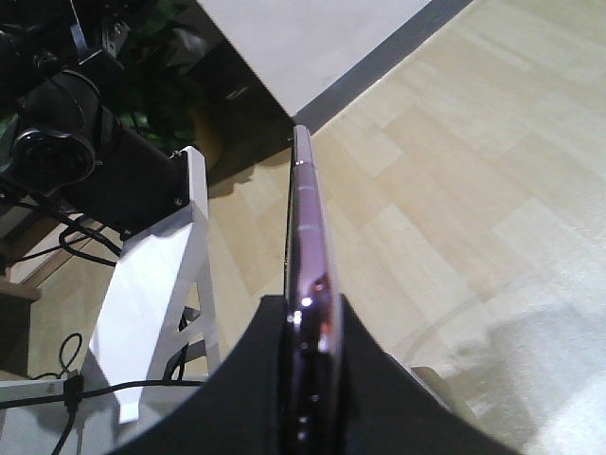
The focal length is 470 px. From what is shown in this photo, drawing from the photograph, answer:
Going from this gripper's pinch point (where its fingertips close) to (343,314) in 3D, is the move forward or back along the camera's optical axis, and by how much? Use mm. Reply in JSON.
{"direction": "back", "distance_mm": 20}

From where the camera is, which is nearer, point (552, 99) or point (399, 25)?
point (552, 99)

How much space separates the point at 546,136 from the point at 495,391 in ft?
2.12

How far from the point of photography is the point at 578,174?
1.12 m

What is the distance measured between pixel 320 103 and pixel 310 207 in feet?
4.91

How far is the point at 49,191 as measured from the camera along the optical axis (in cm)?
42.1

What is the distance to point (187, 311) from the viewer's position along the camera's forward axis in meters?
0.52

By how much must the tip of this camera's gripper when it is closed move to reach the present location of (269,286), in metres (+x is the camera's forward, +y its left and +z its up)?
(1.276, 0.105, -0.187)

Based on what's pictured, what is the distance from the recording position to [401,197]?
1.32 m

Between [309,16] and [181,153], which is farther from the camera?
[309,16]

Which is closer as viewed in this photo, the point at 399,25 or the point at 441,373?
the point at 441,373

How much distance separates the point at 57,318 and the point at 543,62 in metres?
1.92

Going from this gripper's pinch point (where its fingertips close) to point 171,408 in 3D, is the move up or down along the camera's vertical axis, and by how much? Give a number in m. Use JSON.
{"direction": "down", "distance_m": 0.140}

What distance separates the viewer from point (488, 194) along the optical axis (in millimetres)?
1201

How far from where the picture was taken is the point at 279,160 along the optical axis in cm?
164.4

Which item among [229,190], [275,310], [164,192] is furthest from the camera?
[229,190]

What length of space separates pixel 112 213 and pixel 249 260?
1.01 meters

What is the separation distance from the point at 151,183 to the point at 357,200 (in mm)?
951

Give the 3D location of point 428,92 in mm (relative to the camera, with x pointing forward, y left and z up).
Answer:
(1467, -385, 379)

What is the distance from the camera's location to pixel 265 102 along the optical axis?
1.85 meters

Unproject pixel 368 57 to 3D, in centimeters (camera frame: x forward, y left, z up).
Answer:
(153.6, -20.9, 51.2)

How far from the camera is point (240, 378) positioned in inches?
3.23

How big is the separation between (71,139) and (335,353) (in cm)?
38.8

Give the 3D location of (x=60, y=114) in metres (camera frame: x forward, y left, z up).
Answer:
(0.399, 0.207, 0.085)

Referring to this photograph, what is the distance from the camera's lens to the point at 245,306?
1403 millimetres

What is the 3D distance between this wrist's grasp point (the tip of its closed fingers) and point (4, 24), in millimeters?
317

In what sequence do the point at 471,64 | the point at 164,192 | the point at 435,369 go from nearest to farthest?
the point at 164,192, the point at 435,369, the point at 471,64
